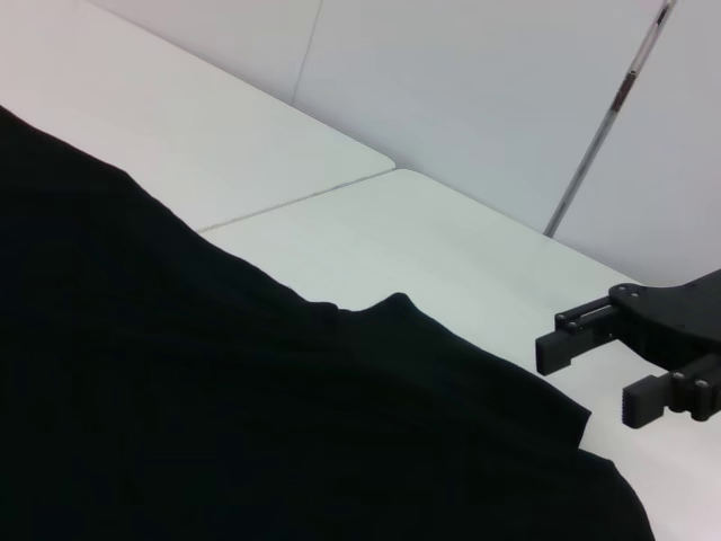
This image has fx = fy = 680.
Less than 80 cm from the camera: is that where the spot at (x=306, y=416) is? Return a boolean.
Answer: True
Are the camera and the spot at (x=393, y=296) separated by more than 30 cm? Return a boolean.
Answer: True
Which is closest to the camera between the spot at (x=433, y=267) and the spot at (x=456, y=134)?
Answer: spot at (x=433, y=267)
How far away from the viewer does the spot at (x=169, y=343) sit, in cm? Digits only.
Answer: 39
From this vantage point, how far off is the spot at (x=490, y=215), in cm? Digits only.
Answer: 81
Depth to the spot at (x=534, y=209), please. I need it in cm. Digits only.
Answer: 82
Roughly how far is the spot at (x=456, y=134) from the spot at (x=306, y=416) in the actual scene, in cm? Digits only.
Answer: 54
